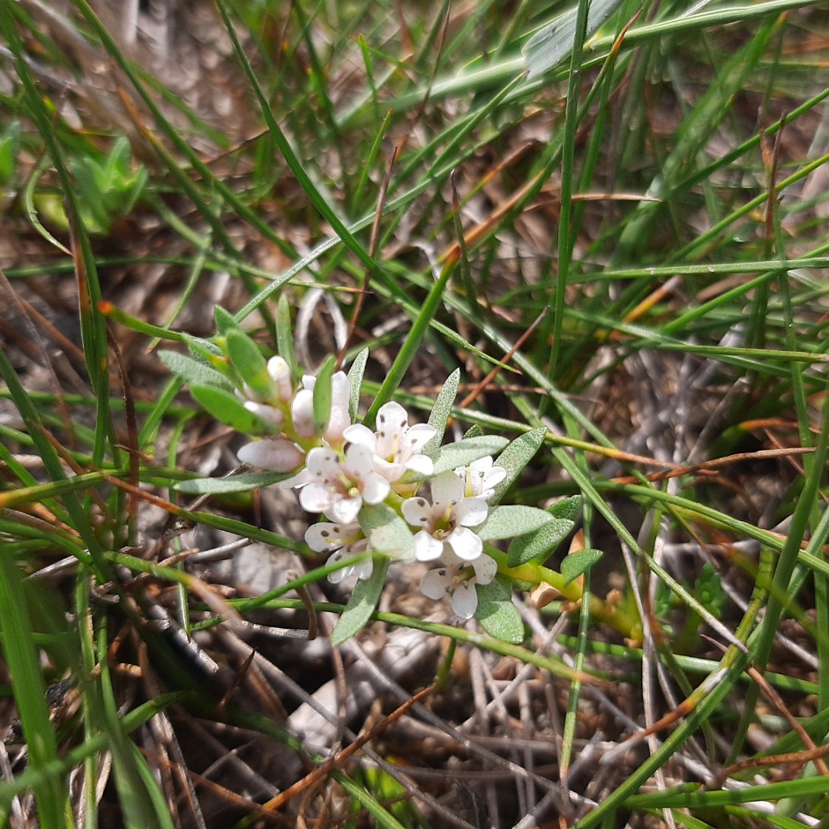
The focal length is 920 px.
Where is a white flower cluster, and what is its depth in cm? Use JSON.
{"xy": [376, 481], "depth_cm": 6.4}
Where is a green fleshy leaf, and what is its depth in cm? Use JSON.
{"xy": [229, 482], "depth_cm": 6.4}
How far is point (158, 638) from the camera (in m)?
0.083
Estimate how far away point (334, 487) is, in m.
0.067
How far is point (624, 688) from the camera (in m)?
0.091
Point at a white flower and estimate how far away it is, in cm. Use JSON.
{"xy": [340, 482], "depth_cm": 6.7}
